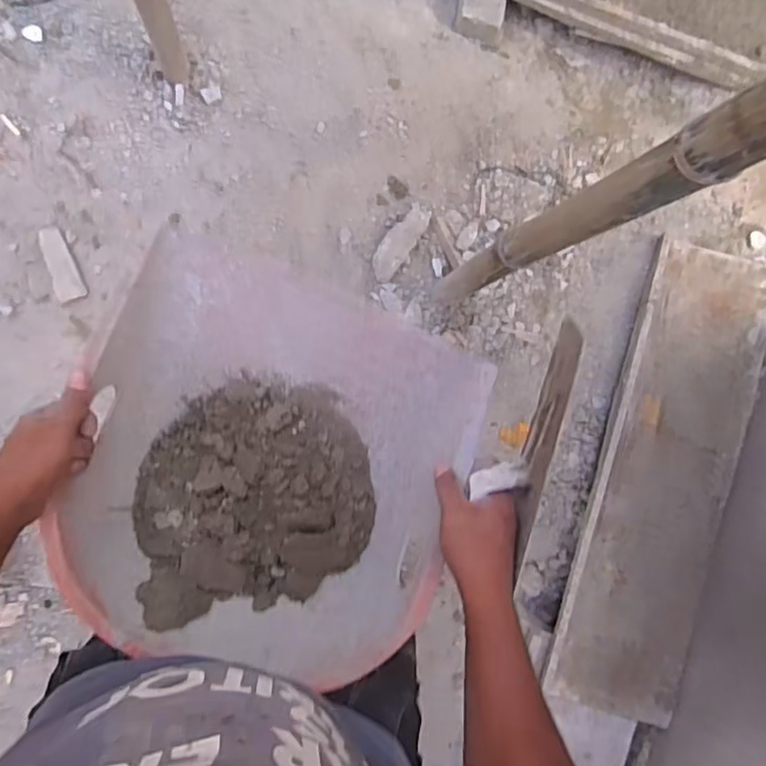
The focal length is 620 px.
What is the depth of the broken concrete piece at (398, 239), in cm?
139.4
